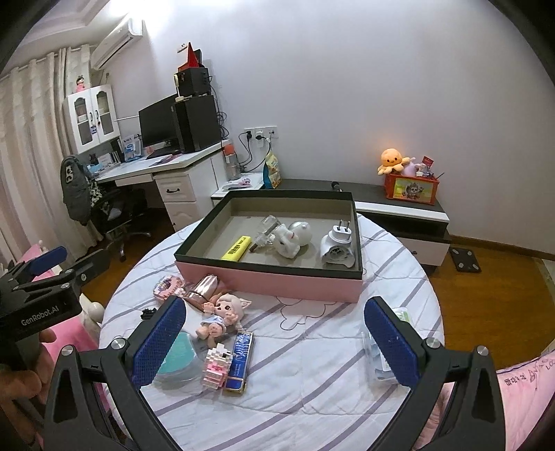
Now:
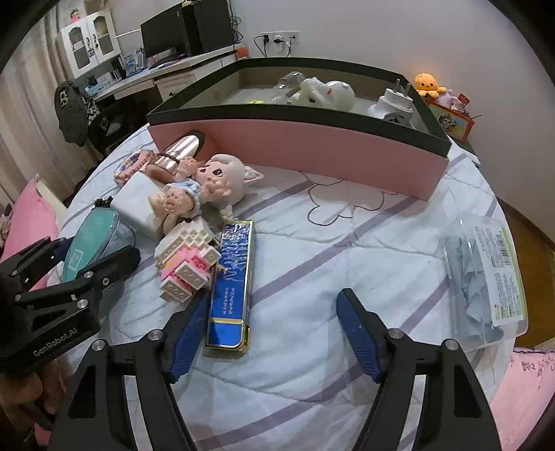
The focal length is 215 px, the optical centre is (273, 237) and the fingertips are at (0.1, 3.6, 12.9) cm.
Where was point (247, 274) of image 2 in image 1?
[247, 358]
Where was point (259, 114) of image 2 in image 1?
[248, 269]
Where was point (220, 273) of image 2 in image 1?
[235, 358]
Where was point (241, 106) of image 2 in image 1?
[237, 262]
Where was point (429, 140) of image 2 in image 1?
[350, 274]
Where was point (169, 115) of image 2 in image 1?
[191, 259]
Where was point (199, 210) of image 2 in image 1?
[225, 330]
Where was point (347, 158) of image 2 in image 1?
[301, 289]
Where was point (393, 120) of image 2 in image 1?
[336, 250]
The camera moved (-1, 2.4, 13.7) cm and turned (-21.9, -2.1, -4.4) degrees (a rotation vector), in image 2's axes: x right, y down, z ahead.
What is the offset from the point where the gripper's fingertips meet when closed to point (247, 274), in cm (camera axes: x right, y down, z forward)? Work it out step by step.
Match in image 1: (247, 358)
Lens distortion: too large to triangulate
Depth by eye ≈ 11.7 cm
Right of the camera = (x − centre x) × depth / focal length = (247 − 273) × 11.7 / 215 = -1.4 cm
Down from the camera = (y − centre y) × depth / focal length = (274 − 237) × 11.7 / 215 = 2.0 cm
Offset = (right, down, depth) − fingertips = (-1.4, 2.0, 11.7) − (0.1, 3.6, 12.9) = (-1.5, -1.6, -1.2) cm
Between the fingers? no
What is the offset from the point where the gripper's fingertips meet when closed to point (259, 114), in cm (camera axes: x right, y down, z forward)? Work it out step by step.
Match in image 1: (248, 269)
Lens distortion: too large to triangulate
Depth by eye ≈ 14.4 cm
Right of the camera ≈ -1.0 cm
Down from the camera ≈ -9.4 cm
Offset = (right, down, depth) − fingertips = (-1.0, -9.4, 14.4) − (0.1, 3.6, 12.9) = (-1.1, -13.0, 1.5) cm
Between the fingers? no
